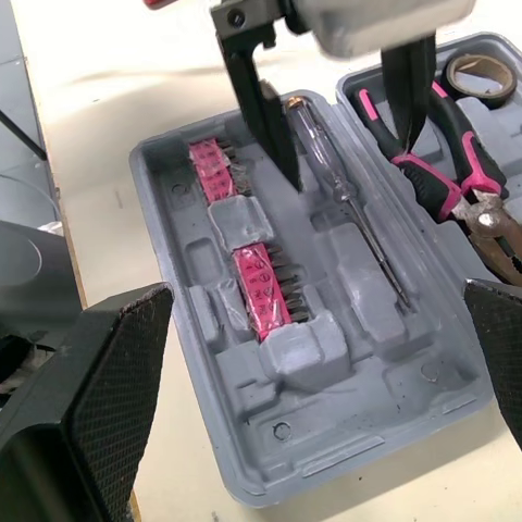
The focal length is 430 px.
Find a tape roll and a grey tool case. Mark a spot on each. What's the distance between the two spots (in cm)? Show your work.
Tape roll: pixel (477, 65), depth: about 26.3 cm
Grey tool case: pixel (347, 386), depth: about 18.6 cm
Gap in the image plane: about 20.0 cm
Depth gap = 26.3 - 18.6 = 7.7 cm
Straight-line distance = sqrt(gap in the image plane^2 + depth gap^2) = sqrt(20.0^2 + 7.7^2) = 21.4 cm
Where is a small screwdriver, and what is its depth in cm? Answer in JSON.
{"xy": [325, 160], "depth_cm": 23.5}
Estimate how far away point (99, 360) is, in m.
0.064
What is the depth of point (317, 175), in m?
0.236
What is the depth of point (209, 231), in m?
0.227
